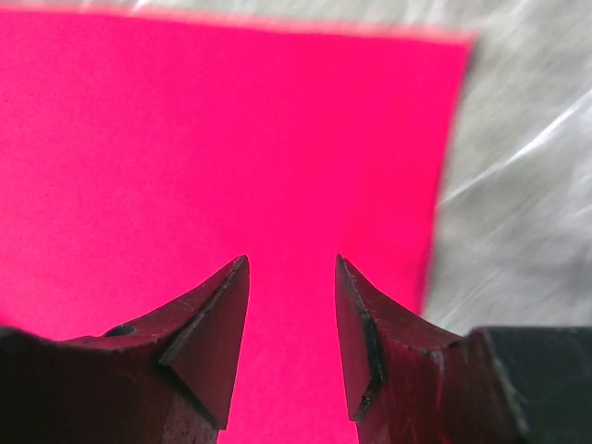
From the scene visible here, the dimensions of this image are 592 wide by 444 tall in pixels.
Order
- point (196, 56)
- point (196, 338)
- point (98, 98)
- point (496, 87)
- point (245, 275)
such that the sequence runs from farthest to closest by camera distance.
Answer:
point (98, 98) → point (196, 56) → point (496, 87) → point (245, 275) → point (196, 338)

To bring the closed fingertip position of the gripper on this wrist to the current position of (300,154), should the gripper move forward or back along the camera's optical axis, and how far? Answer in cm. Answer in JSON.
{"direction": "forward", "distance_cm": 5.5}

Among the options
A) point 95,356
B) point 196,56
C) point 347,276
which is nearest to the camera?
point 95,356

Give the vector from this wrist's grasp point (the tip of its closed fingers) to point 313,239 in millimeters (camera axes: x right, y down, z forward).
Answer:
(11, -7, 67)

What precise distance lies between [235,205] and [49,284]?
0.246 meters

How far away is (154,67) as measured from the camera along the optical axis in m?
0.229

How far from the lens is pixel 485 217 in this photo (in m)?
0.181

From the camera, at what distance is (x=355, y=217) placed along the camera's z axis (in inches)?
7.93

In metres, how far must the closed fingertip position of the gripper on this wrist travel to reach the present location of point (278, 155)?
0.083

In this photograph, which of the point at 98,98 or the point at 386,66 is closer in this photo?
the point at 386,66

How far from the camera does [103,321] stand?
1.083 ft

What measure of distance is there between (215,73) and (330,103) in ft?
0.241

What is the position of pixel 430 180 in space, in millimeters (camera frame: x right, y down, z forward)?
(65, -20, 186)

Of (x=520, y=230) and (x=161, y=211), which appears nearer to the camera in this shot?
(x=520, y=230)

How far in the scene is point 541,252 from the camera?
175 millimetres

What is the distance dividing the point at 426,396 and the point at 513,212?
156 mm

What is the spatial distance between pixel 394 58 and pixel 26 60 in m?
0.277

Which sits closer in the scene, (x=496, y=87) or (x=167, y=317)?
(x=167, y=317)

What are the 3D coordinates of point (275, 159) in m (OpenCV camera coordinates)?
(-0.016, -0.035, 0.211)

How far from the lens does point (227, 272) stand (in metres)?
0.124

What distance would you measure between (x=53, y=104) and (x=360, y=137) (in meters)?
0.241

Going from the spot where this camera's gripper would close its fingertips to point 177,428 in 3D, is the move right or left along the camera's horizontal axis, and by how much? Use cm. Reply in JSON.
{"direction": "left", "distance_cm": 2.0}

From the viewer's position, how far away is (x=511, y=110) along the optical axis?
0.164 metres

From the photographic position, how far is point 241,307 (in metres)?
0.133

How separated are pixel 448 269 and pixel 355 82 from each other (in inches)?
4.34

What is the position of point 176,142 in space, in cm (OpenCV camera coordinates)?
(-8.3, -5.0, 23.5)

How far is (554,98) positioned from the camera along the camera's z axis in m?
0.157
